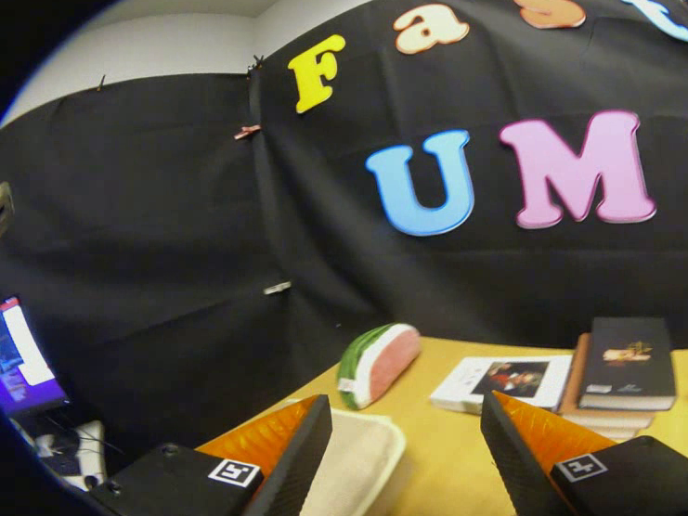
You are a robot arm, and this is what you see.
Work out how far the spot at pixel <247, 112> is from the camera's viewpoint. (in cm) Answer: 122.0
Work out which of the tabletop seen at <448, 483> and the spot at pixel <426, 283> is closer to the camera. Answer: tabletop seen at <448, 483>
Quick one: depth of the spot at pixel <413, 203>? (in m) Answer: 0.883
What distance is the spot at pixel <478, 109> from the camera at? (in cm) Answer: 67.7
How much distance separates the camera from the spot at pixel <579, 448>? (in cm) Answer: 6.3
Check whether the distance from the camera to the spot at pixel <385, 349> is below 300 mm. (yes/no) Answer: no
